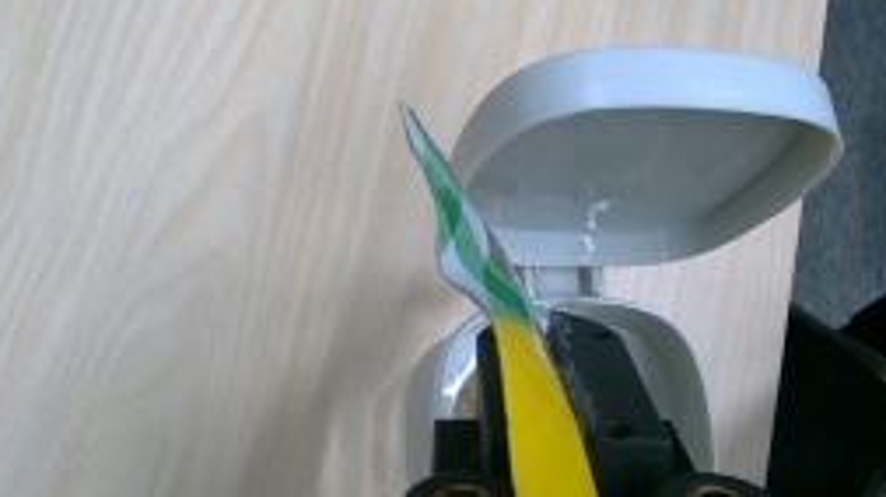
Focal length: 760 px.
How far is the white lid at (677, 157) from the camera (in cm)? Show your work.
Physical size ≈ 7.5 cm
Endpoints: (453, 157), (838, 157)
Apparent size = 838 - 453 = 385 px
Depth = focal length · physical size / apparent size = 760 · 7.5 / 385 = 14.8 cm
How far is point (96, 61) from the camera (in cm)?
28.5
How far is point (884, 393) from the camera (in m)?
0.361
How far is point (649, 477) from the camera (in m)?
0.082
